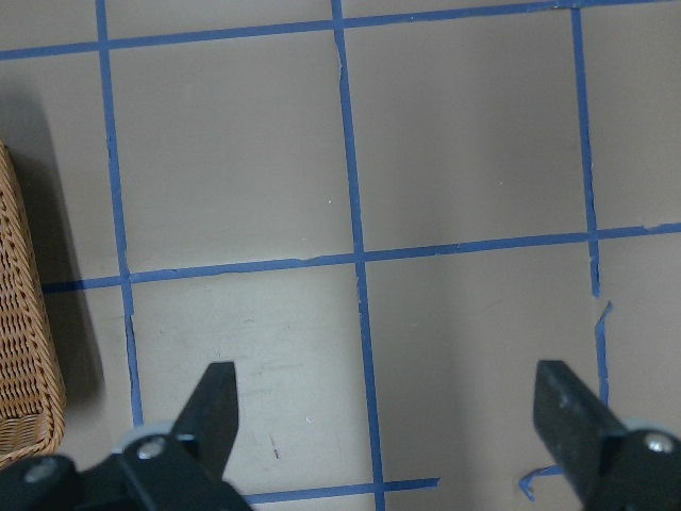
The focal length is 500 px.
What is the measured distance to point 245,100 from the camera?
19.92 inches

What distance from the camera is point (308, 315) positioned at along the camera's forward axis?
0.512 meters

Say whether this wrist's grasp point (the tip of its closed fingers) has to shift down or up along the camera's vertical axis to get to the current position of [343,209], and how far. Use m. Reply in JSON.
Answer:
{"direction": "up", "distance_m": 0.084}

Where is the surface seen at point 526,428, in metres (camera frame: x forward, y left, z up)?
(0.516, -0.184, -0.182)

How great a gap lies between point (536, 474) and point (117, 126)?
1.843 ft

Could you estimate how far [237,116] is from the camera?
0.506 meters

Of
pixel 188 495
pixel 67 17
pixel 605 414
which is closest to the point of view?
pixel 188 495

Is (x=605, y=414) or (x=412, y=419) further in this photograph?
(x=412, y=419)

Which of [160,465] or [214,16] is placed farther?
[214,16]

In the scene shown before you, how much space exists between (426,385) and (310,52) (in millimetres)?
361

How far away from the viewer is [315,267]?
0.511 m

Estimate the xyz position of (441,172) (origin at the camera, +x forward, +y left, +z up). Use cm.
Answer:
(50.9, -9.4, 8.3)

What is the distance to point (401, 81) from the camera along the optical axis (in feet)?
1.662

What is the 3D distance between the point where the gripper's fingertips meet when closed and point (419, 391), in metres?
0.375

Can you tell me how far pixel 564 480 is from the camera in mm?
517

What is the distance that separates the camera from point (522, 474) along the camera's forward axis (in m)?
0.517

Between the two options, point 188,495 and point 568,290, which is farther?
point 568,290

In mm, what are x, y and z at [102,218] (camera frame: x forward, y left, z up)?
(508, 252, 36)

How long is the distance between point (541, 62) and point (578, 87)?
4.6 centimetres

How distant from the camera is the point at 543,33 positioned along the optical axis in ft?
1.657

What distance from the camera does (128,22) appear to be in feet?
1.651

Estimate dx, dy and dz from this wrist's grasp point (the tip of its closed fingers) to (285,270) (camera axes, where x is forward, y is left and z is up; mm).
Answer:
(351, 76, 21)

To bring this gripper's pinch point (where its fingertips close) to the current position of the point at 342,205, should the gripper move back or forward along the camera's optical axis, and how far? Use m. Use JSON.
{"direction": "forward", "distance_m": 0.350}

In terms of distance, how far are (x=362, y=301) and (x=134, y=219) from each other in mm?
247

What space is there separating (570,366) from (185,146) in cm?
45.6

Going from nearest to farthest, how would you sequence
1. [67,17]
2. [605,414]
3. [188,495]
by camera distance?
1. [188,495]
2. [605,414]
3. [67,17]
